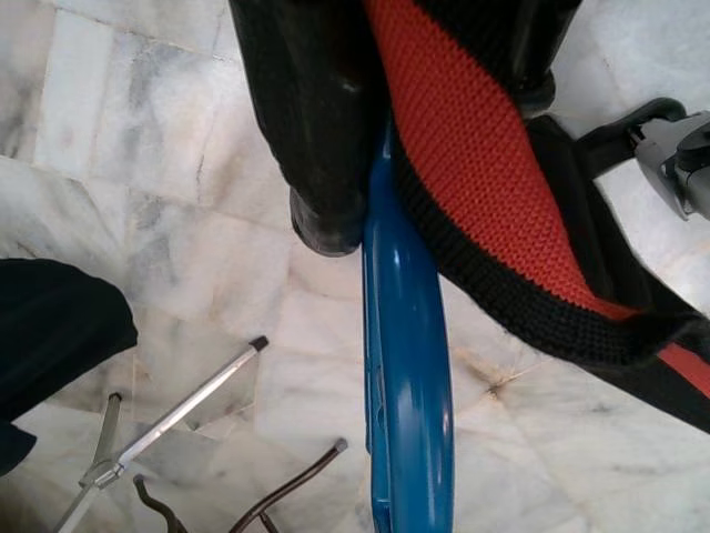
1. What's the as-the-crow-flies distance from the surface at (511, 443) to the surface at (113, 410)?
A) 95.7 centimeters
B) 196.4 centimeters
A) 95.7 centimeters
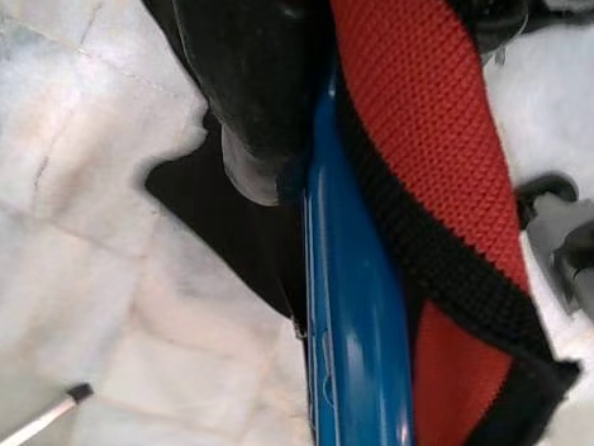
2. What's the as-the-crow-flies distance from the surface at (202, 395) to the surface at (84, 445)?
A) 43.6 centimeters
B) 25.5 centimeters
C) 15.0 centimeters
B) 25.5 centimeters
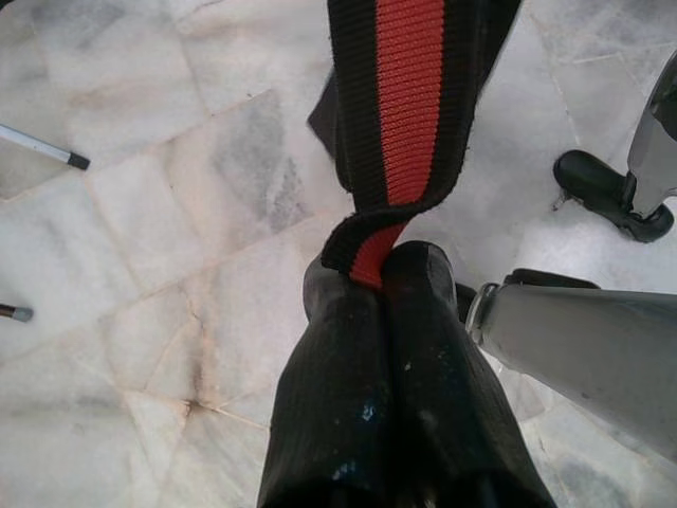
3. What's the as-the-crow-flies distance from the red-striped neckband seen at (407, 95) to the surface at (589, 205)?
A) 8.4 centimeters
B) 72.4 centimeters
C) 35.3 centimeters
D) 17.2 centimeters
B) 72.4 centimeters
